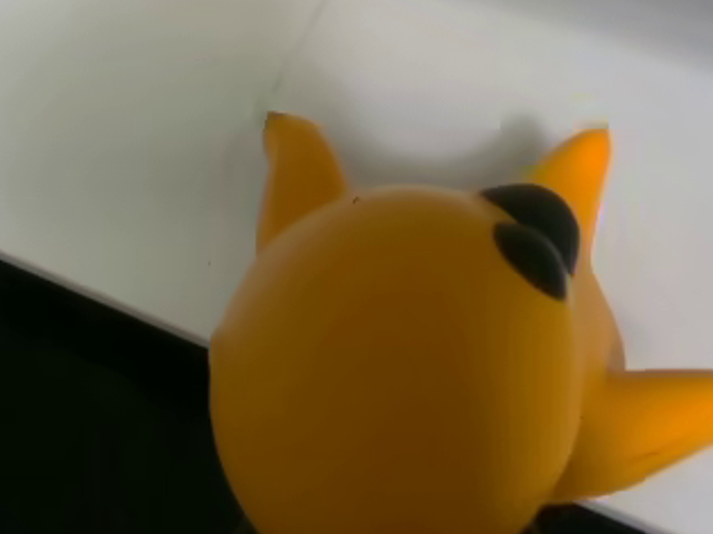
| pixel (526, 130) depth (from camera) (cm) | 22 |
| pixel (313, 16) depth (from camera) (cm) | 24 |
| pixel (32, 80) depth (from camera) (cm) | 24 |
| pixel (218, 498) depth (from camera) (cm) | 27 |
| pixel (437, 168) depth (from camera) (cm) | 21 |
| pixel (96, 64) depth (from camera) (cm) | 24 |
